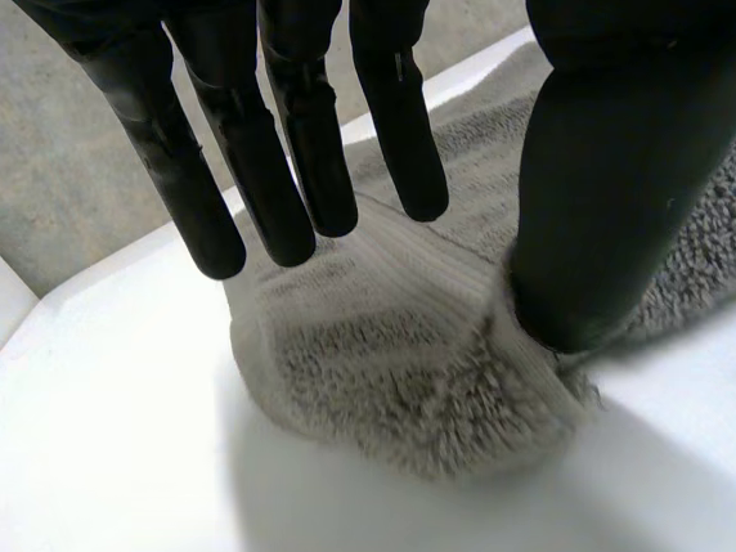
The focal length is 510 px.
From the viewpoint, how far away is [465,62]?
704mm

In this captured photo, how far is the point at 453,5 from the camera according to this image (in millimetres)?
698

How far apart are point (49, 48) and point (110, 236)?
0.711 feet

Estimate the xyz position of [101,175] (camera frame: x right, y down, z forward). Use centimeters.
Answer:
(-32.5, -12.2, 62.3)

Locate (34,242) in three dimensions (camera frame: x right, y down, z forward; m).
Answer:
(-0.406, -0.040, 0.621)

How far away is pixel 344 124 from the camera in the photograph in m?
0.695

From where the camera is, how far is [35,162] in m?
0.598

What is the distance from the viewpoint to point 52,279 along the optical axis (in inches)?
25.01

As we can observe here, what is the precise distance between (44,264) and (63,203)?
0.264 feet

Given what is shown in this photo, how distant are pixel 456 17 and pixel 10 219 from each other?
62.6 centimetres

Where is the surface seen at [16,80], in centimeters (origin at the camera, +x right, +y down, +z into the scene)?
(-38.9, -21.6, 57.1)

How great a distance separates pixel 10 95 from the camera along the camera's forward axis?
1.880 ft

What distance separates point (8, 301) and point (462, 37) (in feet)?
2.163

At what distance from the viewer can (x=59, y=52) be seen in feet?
1.890

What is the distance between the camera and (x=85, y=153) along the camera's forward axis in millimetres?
611

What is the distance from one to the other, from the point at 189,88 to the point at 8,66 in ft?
0.611

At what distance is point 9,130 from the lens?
58.1cm
